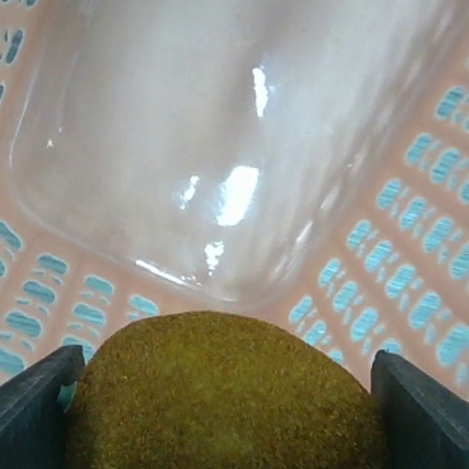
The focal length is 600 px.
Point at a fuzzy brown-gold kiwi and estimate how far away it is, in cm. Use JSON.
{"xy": [226, 436], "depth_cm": 10.8}
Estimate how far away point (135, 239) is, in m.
0.292
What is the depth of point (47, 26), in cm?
24.1
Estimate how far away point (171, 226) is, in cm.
29.0
